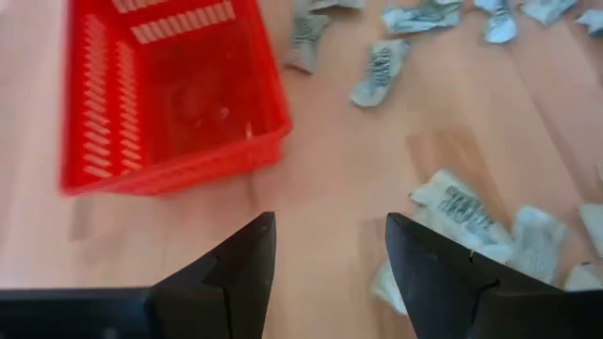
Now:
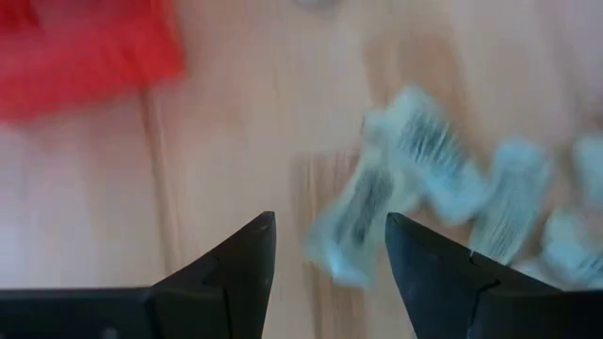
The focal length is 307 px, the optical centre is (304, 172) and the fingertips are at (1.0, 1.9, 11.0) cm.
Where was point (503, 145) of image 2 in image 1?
[522, 209]
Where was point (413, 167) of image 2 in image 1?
[452, 224]
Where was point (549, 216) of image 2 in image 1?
[570, 267]
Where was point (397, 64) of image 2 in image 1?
[432, 153]
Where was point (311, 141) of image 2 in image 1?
[370, 209]
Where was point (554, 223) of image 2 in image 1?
[574, 271]
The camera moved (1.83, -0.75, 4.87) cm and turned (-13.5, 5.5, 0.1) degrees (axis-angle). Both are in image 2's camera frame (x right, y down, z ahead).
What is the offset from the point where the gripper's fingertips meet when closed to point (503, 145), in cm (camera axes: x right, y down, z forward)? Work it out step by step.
Match in image 1: (522, 209)
Lens distortion: small
With the camera's turn undone = (522, 209) rotated by (13.5, -5.5, -0.1) degrees = (480, 136)
Parallax in x = 480 - 503 = -23 px
Pixels from centre = 480 - 304 = 176 px
Depth = (focal length × move right - pixels from centre × move ahead) / parallax = (307 × 1.83 - 176 × 4.87) / (-23) = (561.81 - 857.12) / (-23) = -295.31 / (-23) = 12.8 cm
Right of the camera = (x - centre x) × depth / focal length = (503 - 304) × 12.8 / 307 = 8.3 cm
Down from the camera = (y - centre y) × depth / focal length = (145 - 172) × 12.8 / 307 = -1.1 cm
Offset = (right, down, depth) - fingertips = (8.3, -1.1, 12.8) - (1.0, 1.9, 11.0) = (7.3, -3.0, 1.8) cm
Is that point where the fingertips would close? no
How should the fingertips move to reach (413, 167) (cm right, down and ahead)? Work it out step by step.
Match in image 1: (452, 224)
Lens distortion: small, but the parallax is too slight for a reliable depth
Depth ≈ 12.3 cm
Right of the camera = (x - centre x) × depth / focal length = (413 - 304) × 12.3 / 307 = 4.4 cm
Down from the camera = (y - centre y) × depth / focal length = (167 - 172) × 12.3 / 307 = -0.2 cm
Offset = (right, down, depth) - fingertips = (4.4, -0.2, 12.3) - (1.0, 1.9, 11.0) = (3.4, -2.1, 1.3) cm
Is that point where the fingertips would close? no
